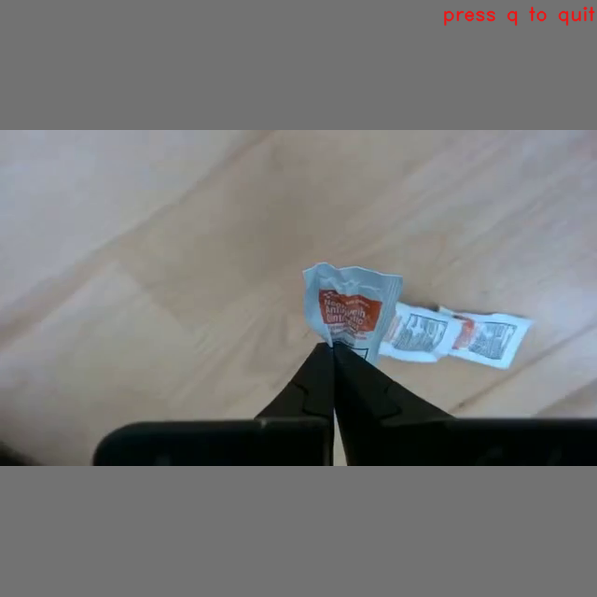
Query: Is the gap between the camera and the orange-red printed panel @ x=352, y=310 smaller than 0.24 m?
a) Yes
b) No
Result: a) Yes
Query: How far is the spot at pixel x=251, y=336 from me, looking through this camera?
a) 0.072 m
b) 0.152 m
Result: b) 0.152 m
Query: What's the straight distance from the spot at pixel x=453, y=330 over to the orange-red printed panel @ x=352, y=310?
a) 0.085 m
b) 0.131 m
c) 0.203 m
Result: a) 0.085 m
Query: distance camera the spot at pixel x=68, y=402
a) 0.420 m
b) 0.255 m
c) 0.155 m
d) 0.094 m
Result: c) 0.155 m
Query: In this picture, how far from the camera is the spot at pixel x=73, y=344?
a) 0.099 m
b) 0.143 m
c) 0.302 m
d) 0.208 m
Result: b) 0.143 m
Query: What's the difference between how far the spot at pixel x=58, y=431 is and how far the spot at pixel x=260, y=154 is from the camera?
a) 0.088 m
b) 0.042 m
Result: b) 0.042 m
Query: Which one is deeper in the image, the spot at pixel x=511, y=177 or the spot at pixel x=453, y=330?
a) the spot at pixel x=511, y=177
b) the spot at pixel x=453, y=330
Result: b) the spot at pixel x=453, y=330
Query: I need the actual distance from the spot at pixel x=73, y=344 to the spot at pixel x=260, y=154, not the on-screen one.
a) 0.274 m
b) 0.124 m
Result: b) 0.124 m
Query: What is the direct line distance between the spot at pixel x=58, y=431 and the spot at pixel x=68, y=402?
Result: 0.022 m.
